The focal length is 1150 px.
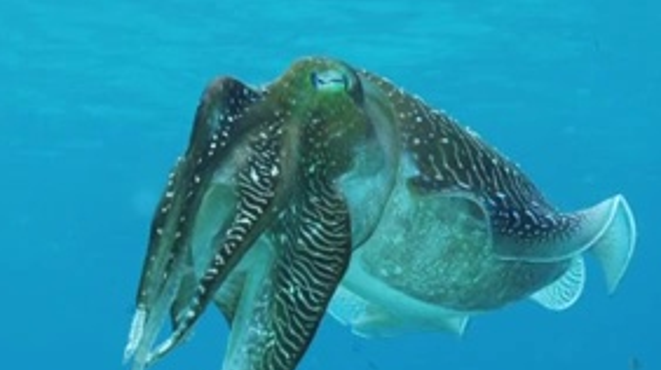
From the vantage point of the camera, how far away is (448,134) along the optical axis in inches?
164

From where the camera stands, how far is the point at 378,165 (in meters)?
3.73

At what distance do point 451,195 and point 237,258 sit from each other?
1.18 m

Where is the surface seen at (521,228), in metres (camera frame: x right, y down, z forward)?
(0.71, 0.16, 4.23)

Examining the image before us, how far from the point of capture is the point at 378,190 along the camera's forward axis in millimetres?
3753

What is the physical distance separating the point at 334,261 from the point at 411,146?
858 mm

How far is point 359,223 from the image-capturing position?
3.66 meters

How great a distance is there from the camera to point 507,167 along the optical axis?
4.51 meters

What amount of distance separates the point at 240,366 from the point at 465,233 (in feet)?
3.80

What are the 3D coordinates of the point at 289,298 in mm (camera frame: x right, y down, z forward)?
(-115, 319, 3221)

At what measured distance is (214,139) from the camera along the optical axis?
3370 mm

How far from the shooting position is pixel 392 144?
3874 millimetres

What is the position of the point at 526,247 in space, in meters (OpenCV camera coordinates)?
(0.73, 0.23, 4.26)

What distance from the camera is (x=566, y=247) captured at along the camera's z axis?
4.44 m

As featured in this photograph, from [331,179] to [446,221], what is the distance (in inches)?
28.4

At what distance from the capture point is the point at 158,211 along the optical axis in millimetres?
3275
